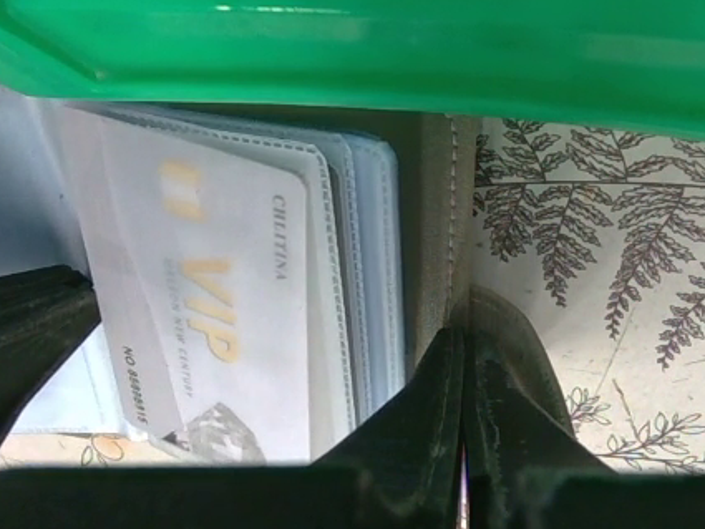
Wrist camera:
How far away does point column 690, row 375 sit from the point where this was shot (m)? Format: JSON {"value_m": 0.139}
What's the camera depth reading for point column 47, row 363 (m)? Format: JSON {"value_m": 0.171}
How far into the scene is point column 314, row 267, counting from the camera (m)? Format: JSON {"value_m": 0.137}
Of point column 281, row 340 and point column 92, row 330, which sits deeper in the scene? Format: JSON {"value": "point column 92, row 330"}
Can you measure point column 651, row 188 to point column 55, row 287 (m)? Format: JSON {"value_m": 0.125}
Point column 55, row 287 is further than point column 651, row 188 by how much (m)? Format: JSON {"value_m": 0.044}
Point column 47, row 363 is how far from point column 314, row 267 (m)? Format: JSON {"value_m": 0.071}
